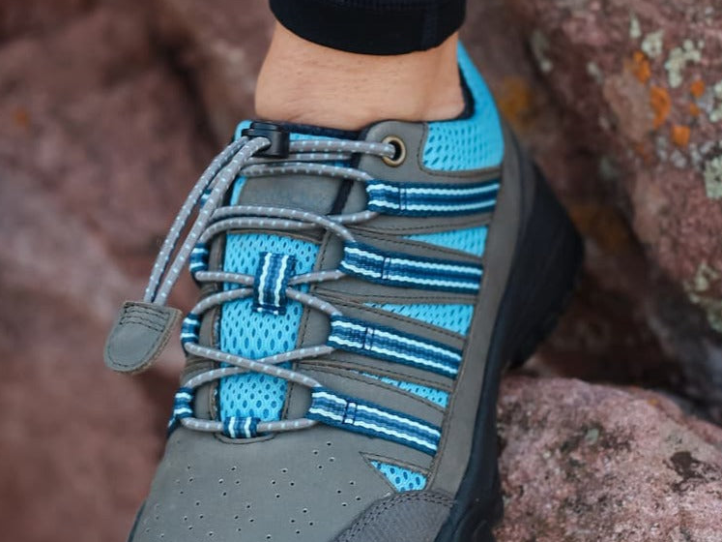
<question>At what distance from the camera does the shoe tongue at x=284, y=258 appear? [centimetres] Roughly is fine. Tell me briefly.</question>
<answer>I'd estimate 56cm.</answer>
